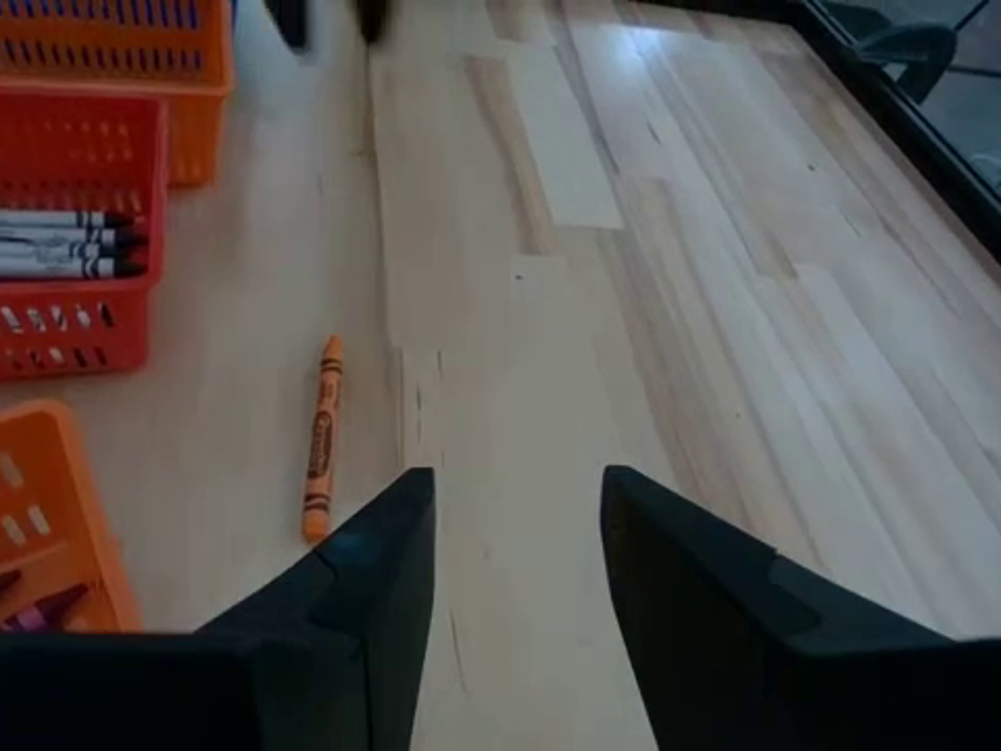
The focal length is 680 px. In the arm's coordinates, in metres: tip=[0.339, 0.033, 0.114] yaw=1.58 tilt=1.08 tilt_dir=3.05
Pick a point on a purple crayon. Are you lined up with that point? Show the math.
Purple crayon: pixel (49, 614)
Going straight down, the gripper lands at: (409, 711)
Offset right in the image ≈ -0.108 m
Offset up in the image ≈ 0.018 m
Image right, in the arm's axes = (cos(yaw), sin(yaw)) = (cos(1.58), sin(1.58)) = (-0.009, 1.000)
Image up, in the arm's axes = (-sin(yaw), cos(yaw)) = (-1.000, -0.009)
Move = offset right × image right + offset up × image up = -0.108 × (-0.009, 1.000) + 0.018 × (-1.000, -0.009) = (-0.017, -0.108) m
Goal = tip + move = (0.339, 0.033) + (-0.017, -0.108) = (0.322, -0.075) m
Distance to move = √((-0.017)² + (-0.108)²) = 0.109 m
Lined up (within 0.02 m)? 0.109 ≥ 0.02, so no
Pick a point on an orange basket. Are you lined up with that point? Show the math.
Orange basket: pixel (113, 44)
Going straight down, the gripper lands at: (409, 711)
Offset right in the image ≈ -0.172 m
Offset up in the image ≈ 0.300 m
Image right, in the arm's axes = (cos(yaw), sin(yaw)) = (cos(1.58), sin(1.58)) = (-0.009, 1.000)
Image up, in the arm's axes = (-sin(yaw), cos(yaw)) = (-1.000, -0.009)
Move = offset right × image right + offset up × image up = -0.172 × (-0.009, 1.000) + 0.300 × (-1.000, -0.009) = (-0.298, -0.175) m
Goal = tip + move = (0.339, 0.033) + (-0.298, -0.175) = (0.041, -0.142) m
Distance to move = √((-0.298)² + (-0.175)²) = 0.346 m
Lined up (within 0.02 m)? 0.346 ≥ 0.02, so no
